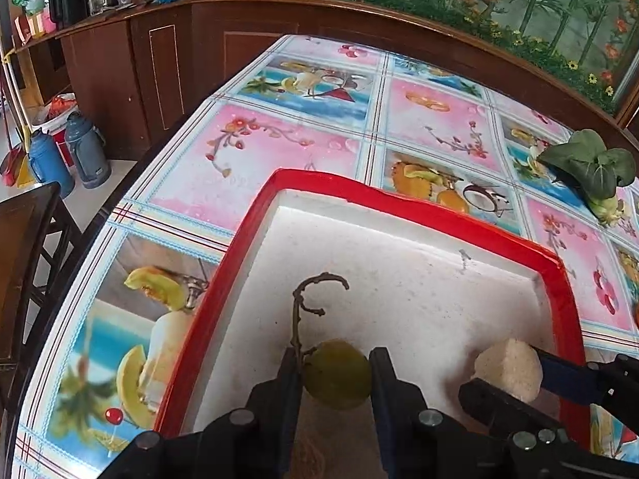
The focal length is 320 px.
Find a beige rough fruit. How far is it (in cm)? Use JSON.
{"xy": [508, 365], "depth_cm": 11.9}
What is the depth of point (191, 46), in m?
0.882
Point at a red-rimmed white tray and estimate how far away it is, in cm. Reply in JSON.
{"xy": [442, 284], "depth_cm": 18.0}
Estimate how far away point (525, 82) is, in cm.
82.7
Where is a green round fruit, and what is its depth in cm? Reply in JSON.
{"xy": [337, 377], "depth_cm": 10.3}
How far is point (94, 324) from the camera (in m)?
0.124
